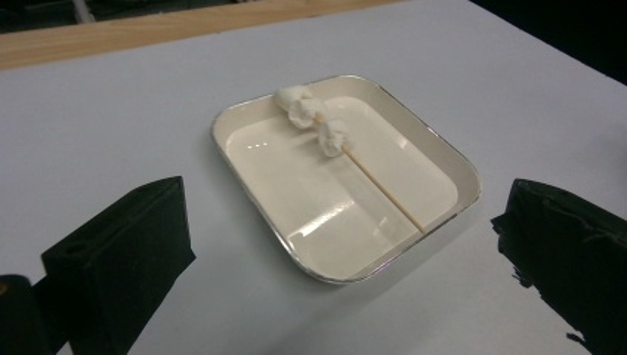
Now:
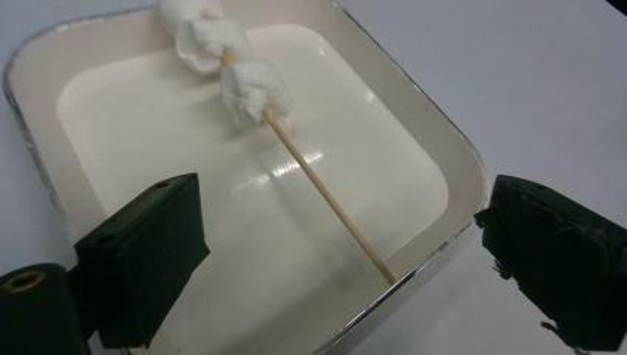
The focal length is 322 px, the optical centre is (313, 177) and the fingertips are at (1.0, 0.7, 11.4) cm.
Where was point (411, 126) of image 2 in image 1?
[429, 153]
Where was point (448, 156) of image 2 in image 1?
[456, 170]
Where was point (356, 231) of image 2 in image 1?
[401, 207]
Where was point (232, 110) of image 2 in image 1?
[324, 146]
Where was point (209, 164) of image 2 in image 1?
[310, 178]
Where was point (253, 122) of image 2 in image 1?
[337, 152]
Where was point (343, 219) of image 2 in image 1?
[393, 201]
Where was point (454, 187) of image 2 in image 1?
[461, 188]
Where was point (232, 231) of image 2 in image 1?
[328, 214]
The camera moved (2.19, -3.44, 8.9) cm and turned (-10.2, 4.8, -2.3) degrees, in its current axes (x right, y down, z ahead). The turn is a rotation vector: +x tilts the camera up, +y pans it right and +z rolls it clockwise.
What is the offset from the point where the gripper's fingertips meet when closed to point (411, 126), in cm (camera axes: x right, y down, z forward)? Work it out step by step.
Match in image 1: (429, 153)
Lens distortion: small
With the camera's turn undone = (429, 153) rotated by (10.2, -4.8, 2.3) degrees = (404, 100)
Shift in y = 100 - 126 = -26 px
Pixels from centre = 100 - 177 = -77 px
Depth = (focal length · move down - pixels from centre · move ahead) / shift = (322 · (-3.44) - (-77) · 8.9) / (-26) = (-1107.68 - (-685.3)) / (-26) = -422.38 / (-26) = 16.2 cm
Right of the camera = (x - centre x) · depth / focal length = (411 - 313) · 16.2 / 322 = 4.9 cm
Down from the camera = (y - centre y) · depth / focal length = (126 - 177) · 16.2 / 322 = -2.6 cm
Offset = (right, down, depth) - fingertips = (4.9, -2.6, 16.2) - (1.0, 0.7, 11.4) = (3.9, -3.3, 4.8) cm
Would closing now pinch that exact spot? no
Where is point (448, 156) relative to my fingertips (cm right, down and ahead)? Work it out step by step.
Match in image 1: (456, 170)
Lens distortion: small
With the camera's turn undone = (456, 170) rotated by (10.2, -4.8, 2.3) degrees = (428, 118)
Shift in y = 118 - 156 = -38 px
Pixels from centre = 118 - 177 = -59 px
Depth = (focal length · move down - pixels from centre · move ahead) / shift = (322 · (-3.44) - (-59) · 8.9) / (-38) = (-1107.68 - (-525.1)) / (-38) = -582.58 / (-38) = 15.3 cm
Right of the camera = (x - centre x) · depth / focal length = (448 - 313) · 15.3 / 322 = 6.4 cm
Down from the camera = (y - centre y) · depth / focal length = (156 - 177) · 15.3 / 322 = -1.0 cm
Offset = (right, down, depth) - fingertips = (6.4, -1.0, 15.3) - (1.0, 0.7, 11.4) = (5.4, -1.7, 3.9) cm
Would closing now pinch that exact spot? no
